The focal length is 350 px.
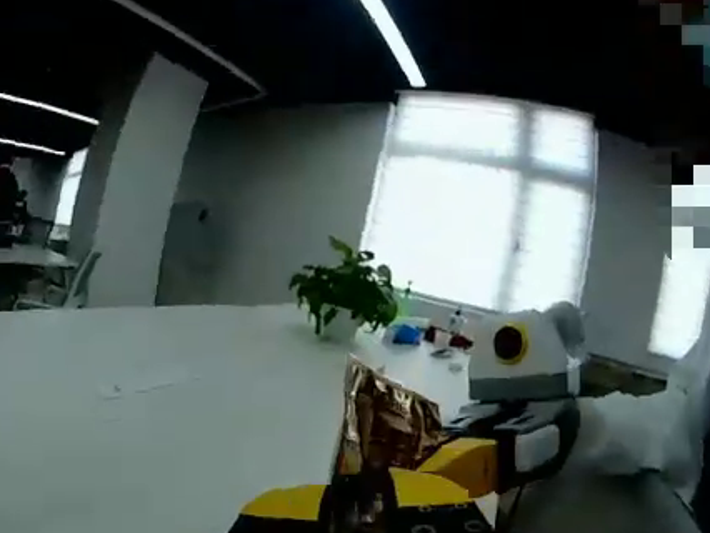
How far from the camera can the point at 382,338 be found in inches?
56.86

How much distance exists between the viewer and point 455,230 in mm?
2673

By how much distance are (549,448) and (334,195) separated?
2975mm

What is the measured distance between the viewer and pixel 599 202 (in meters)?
2.199

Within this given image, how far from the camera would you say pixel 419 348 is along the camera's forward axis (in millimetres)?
1381

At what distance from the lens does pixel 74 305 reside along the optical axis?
150.4 cm

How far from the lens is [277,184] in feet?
10.658

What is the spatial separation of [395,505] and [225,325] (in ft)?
3.724

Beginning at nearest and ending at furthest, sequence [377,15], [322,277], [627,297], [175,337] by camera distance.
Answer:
[175,337], [322,277], [377,15], [627,297]

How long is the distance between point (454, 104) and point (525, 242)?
133.7 cm

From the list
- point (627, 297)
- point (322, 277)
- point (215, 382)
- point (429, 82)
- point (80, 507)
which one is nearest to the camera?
point (80, 507)

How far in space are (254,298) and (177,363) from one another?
2.572 meters

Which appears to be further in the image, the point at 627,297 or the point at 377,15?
the point at 627,297

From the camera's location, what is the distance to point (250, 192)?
334.6 cm

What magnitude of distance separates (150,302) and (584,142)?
4045 millimetres

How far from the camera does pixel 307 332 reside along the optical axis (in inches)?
50.64

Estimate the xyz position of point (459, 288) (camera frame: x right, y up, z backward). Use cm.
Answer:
(79.7, -16.0, -262.2)

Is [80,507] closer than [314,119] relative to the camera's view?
Yes

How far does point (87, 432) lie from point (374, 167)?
2.860 m

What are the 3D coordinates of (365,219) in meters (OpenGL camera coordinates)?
(0.089, 0.392, -2.894)

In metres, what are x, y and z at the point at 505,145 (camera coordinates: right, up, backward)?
(1.217, 1.010, -2.579)

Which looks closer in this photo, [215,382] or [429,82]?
[215,382]

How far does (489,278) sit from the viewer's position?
2.543 m
